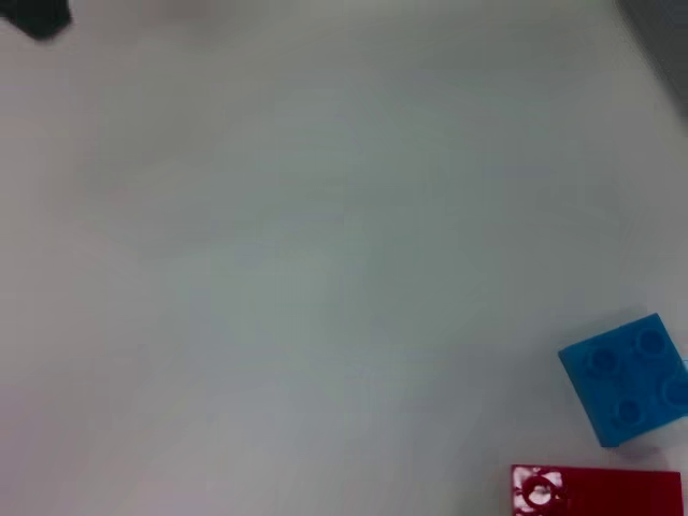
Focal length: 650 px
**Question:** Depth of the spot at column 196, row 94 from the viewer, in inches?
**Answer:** 9.5 in

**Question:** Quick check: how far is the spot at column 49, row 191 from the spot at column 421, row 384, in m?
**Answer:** 0.147 m

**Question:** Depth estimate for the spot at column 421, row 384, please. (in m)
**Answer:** 0.212 m

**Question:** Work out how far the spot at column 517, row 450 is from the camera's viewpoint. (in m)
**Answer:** 0.205 m

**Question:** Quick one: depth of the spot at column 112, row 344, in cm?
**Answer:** 21.8 cm

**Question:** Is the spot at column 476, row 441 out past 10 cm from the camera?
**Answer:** yes

